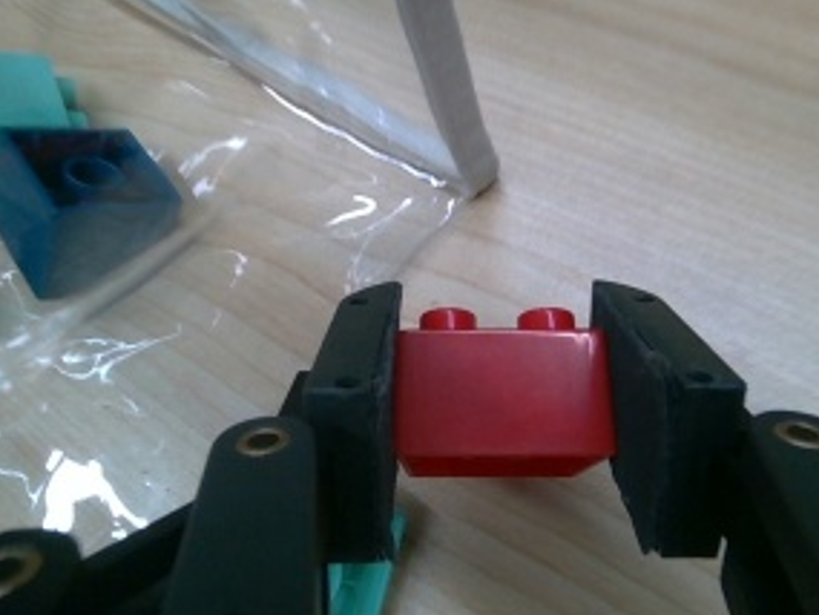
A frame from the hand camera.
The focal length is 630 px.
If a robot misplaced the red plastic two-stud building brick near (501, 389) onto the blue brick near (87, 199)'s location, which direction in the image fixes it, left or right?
Right.
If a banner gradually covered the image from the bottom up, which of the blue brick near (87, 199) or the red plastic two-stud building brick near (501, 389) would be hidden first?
The red plastic two-stud building brick.
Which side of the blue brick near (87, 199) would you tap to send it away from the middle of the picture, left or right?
Right.
